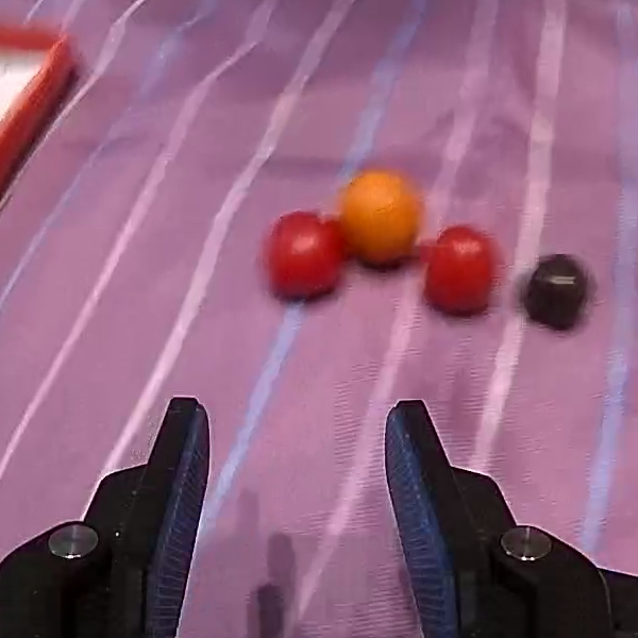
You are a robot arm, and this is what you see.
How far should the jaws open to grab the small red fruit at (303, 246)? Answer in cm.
3.0 centimetres
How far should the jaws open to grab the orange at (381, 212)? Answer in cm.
3.1 centimetres
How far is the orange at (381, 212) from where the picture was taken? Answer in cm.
24.0 centimetres
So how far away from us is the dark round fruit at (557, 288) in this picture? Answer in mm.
222 millimetres
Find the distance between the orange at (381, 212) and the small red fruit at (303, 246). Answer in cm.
3.1 centimetres
